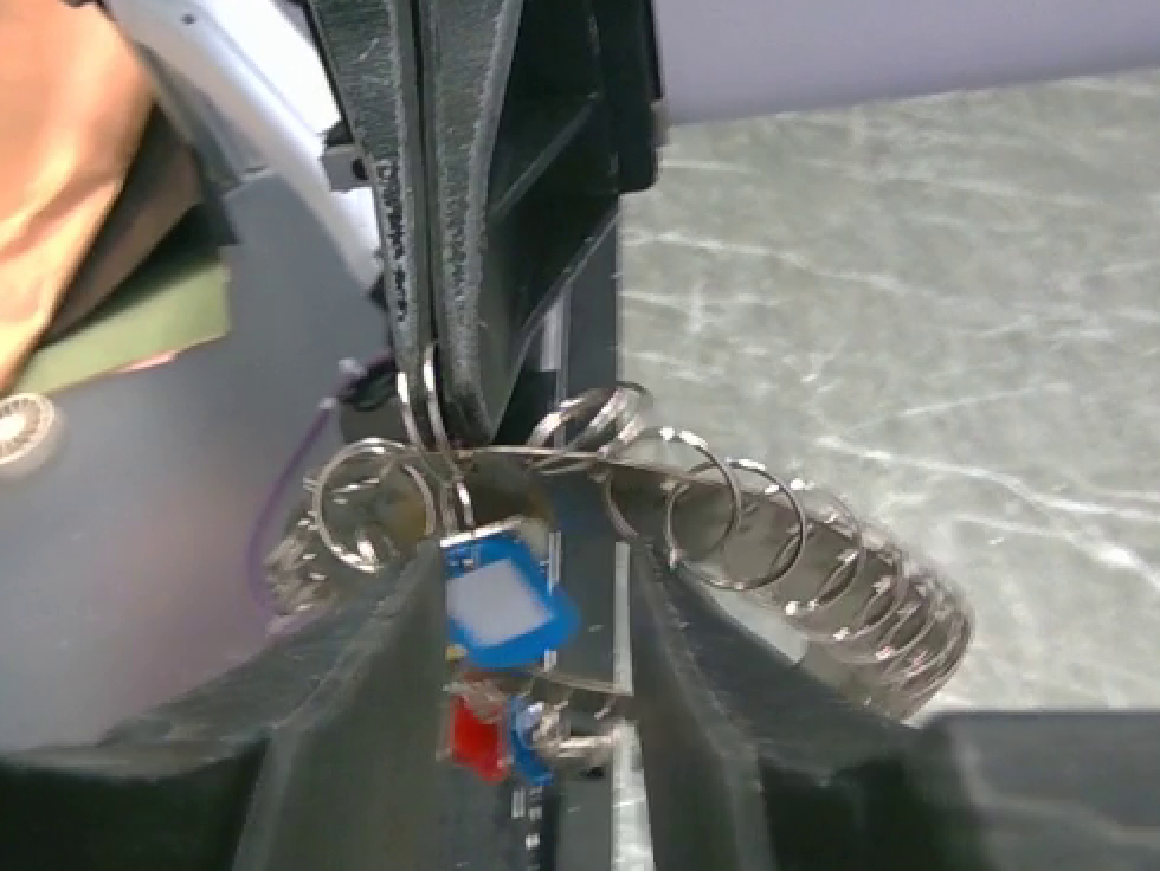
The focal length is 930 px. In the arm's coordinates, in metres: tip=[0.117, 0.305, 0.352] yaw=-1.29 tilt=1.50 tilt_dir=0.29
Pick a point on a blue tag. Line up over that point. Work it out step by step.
Blue tag: pixel (510, 616)
Where the gripper would land: (540, 571)
Gap right in the picture ≈ -0.006 m
Gap up in the picture ≈ -0.006 m
Picture right, in the arm's axes = (cos(yaw), sin(yaw)) = (cos(-1.29), sin(-1.29)) = (0.277, -0.961)
Picture up, in the arm's axes = (-sin(yaw), cos(yaw)) = (0.961, 0.277)
Move = gap right × picture right + gap up × picture up = -0.006 × (0.277, -0.961) + (-0.006) × (0.961, 0.277) = (-0.007, 0.004) m
Target = tip + move = (0.117, 0.305) + (-0.007, 0.004) = (0.110, 0.309) m
Length of the move = √((-0.007)² + 0.004²) = 0.008 m
Lined up before the move (within 0.02 m)? 0.008 < 0.02, so yes
